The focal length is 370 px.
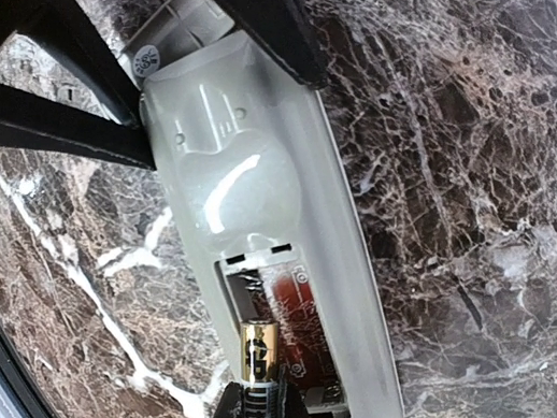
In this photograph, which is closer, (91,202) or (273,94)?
(273,94)

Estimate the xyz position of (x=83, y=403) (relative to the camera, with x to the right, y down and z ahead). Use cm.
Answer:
(-10.4, 10.6, 16.0)

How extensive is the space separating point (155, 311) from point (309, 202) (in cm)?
8.0

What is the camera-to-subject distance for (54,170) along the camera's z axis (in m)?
0.131

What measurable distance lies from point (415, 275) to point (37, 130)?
107mm

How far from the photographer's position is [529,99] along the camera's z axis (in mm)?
83

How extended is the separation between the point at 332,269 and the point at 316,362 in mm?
31

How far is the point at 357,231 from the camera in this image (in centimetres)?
9.1

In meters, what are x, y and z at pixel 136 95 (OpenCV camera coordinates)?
(-0.043, -0.035, 0.102)

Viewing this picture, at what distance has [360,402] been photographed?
0.093 m

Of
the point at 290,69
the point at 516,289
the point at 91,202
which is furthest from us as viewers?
the point at 91,202

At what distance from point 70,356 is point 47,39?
0.146m

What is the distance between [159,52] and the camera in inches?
4.20

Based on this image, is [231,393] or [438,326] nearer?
[231,393]

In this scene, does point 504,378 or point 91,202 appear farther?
point 91,202

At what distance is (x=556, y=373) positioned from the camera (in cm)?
9.4

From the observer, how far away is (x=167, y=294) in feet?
0.417

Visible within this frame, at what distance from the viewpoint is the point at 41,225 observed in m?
0.140

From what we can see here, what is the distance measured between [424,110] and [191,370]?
0.402 feet

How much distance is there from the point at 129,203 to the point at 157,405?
92mm

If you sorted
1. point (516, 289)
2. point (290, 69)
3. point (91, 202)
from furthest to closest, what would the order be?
point (91, 202) > point (516, 289) > point (290, 69)

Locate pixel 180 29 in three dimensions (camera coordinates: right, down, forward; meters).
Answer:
(-0.030, -0.057, 0.103)

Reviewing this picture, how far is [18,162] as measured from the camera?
13.7 centimetres
